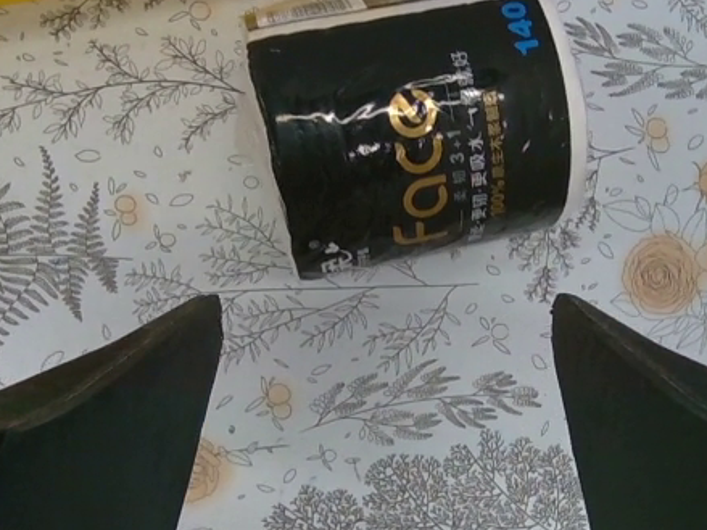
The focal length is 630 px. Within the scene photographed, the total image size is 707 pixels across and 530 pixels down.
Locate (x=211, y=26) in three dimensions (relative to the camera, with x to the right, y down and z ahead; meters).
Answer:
(-0.064, -0.108, 0.284)

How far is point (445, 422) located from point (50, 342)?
0.180m

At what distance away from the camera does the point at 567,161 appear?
20.3cm

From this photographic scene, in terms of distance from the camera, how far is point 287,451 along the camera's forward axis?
294mm

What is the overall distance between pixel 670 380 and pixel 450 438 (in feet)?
0.714

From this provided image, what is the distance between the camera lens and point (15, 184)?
283 mm

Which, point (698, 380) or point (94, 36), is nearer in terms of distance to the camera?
point (698, 380)

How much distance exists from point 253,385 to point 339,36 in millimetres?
164

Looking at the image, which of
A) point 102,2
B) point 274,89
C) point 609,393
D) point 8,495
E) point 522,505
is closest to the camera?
point 8,495

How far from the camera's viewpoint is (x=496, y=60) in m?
0.192

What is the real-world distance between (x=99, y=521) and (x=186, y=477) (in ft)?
0.124

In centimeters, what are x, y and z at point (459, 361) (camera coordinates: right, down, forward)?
(5.0, 4.5, 29.7)

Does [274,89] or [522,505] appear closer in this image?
[274,89]

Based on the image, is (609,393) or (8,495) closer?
(8,495)

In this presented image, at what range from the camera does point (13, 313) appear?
0.285 metres

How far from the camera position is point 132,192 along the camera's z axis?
0.285 meters

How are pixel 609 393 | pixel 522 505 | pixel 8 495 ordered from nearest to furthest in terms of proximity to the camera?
pixel 8 495, pixel 609 393, pixel 522 505

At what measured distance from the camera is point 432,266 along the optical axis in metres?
0.294

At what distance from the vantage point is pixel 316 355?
29.3cm

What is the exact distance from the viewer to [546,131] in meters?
0.197

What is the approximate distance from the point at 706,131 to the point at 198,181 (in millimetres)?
245

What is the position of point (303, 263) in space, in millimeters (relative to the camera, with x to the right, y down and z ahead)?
(-17, -1, 215)

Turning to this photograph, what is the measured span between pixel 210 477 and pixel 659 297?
22.7 centimetres
